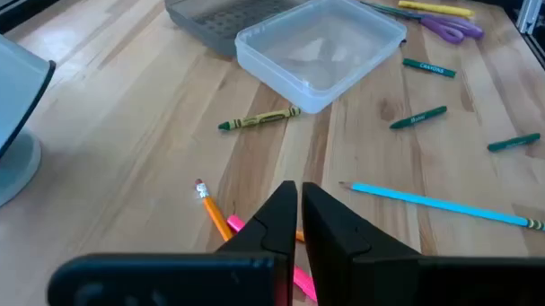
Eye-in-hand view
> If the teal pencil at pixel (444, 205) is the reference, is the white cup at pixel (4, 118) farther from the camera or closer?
Closer
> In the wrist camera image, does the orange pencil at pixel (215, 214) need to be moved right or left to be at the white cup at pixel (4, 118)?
Left
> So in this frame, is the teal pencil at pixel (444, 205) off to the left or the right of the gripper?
Right
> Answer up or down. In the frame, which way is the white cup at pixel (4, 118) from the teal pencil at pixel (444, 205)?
Up
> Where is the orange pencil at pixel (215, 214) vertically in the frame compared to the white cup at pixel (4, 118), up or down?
Down
